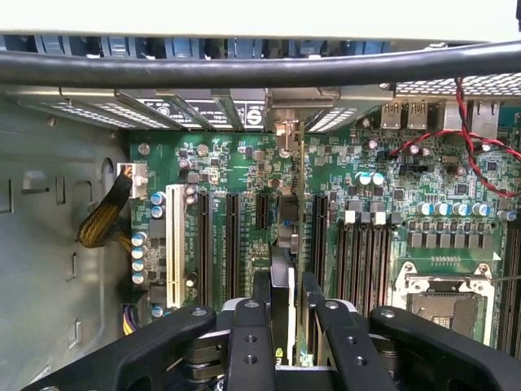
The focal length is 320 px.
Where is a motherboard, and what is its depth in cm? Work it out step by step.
Pixel: (404, 231)
Edge pixels: (132, 212), (507, 237)
Span in pixels = sqrt((507 - 132)^2 + (237 - 212)^2) = 376 px
Real span: about 27.4 cm
Distance from the camera = focal length * real span / span in pixels = 320 * 27.4 / 376 = 23.3 cm
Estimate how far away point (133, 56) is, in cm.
10.2
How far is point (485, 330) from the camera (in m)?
0.24
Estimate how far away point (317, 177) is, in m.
0.23
